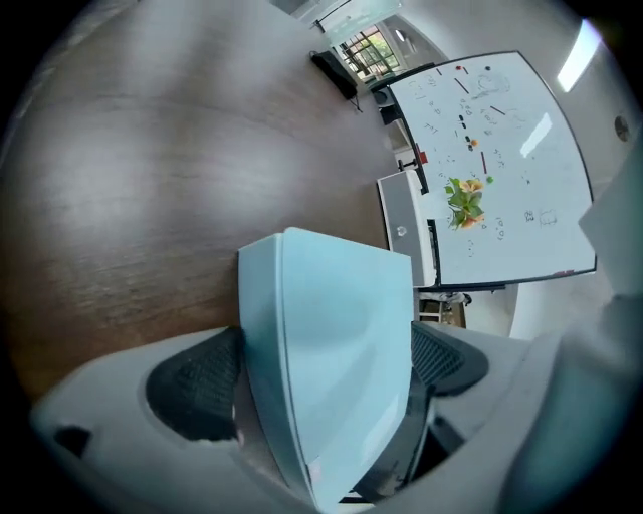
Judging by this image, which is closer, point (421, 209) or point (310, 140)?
point (310, 140)

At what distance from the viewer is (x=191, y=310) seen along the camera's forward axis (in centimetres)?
6.7

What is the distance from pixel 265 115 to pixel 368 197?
20.4 centimetres

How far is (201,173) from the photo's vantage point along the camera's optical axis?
0.076 meters

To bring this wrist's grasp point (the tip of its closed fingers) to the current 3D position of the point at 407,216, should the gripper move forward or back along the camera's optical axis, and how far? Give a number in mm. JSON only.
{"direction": "forward", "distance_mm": 176}

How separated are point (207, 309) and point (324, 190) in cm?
15.7

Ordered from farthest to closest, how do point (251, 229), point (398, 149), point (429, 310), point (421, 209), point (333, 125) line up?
1. point (429, 310)
2. point (398, 149)
3. point (421, 209)
4. point (333, 125)
5. point (251, 229)

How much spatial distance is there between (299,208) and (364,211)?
0.138 m

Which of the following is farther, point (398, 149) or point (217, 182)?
point (398, 149)

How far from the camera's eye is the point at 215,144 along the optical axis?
8.2 cm

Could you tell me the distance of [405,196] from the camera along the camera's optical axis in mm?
282

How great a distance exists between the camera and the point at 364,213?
24.0 cm

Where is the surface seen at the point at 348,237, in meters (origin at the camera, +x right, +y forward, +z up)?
(0.029, 0.193, 0.020)

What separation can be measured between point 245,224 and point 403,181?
31.1 cm

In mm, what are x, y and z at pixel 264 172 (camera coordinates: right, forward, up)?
(-50, 113, 67)

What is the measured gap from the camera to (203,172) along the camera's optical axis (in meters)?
0.077

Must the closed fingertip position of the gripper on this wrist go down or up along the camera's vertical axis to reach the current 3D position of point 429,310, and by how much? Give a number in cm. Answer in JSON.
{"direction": "down", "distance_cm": 155.7}

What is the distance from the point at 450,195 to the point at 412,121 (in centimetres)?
65.2

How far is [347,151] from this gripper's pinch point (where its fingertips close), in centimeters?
25.3

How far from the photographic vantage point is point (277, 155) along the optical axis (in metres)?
0.123

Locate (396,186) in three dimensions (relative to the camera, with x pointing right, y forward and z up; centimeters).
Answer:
(15.0, 29.1, 14.2)

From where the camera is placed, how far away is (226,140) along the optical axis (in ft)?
0.287

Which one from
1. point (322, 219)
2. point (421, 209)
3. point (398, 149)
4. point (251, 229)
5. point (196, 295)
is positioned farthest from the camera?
point (398, 149)

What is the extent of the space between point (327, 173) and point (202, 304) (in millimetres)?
181

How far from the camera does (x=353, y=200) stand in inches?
8.49

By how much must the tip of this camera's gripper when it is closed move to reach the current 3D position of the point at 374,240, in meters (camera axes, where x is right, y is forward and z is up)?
(0.077, 0.147, 0.075)

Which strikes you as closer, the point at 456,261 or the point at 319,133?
the point at 319,133
